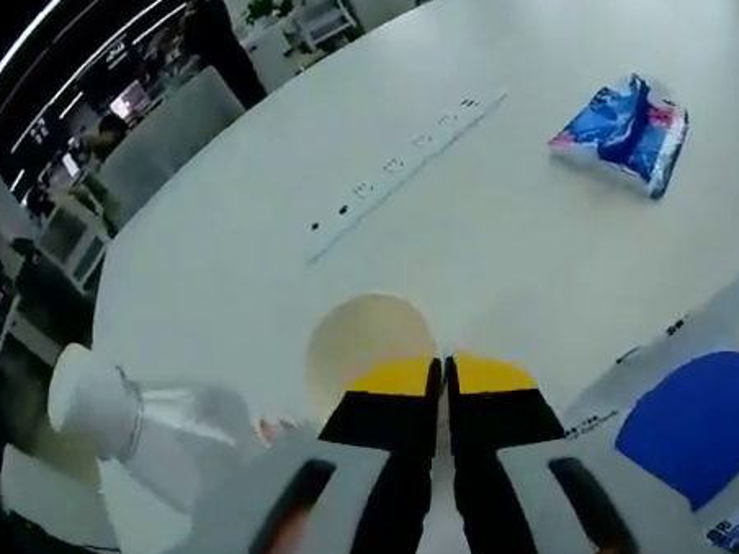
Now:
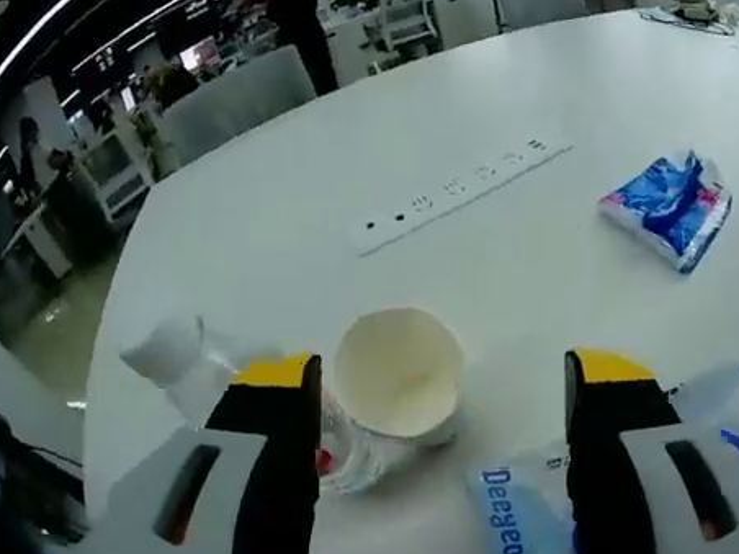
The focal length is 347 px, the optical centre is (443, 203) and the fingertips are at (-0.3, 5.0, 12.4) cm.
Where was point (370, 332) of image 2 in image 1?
[330, 332]
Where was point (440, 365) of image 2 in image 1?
[403, 347]
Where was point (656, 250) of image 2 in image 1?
[620, 180]
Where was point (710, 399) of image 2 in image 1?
[720, 325]
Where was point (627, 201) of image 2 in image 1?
[577, 137]
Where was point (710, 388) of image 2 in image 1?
[717, 312]
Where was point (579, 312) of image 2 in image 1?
[551, 263]
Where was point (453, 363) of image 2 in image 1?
[420, 343]
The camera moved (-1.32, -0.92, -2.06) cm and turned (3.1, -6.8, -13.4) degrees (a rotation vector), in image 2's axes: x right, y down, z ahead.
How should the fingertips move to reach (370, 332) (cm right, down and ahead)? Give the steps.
Same point in image 1: (330, 332)
Lens distortion: too large to triangulate
Estimated depth ~ 17.1 cm
Right of the camera ~ -3.9 cm
Down from the camera ~ 6.8 cm
From the fingertips = (right, down, depth) - fingertips = (-3.9, 6.8, 17.1) - (-0.3, 5.0, 12.4) = (-3.6, 1.8, 4.7) cm
Is that point where the fingertips would close? no
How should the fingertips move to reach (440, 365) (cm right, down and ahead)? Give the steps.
Same point in image 1: (403, 347)
Lens distortion: too large to triangulate
Estimated depth ~ 15.4 cm
Right of the camera ~ -0.1 cm
Down from the camera ~ 7.8 cm
From the fingertips = (right, down, depth) - fingertips = (-0.1, 7.8, 15.4) - (-0.3, 5.0, 12.4) = (0.2, 2.8, 3.0) cm
Is that point where the fingertips would close? no
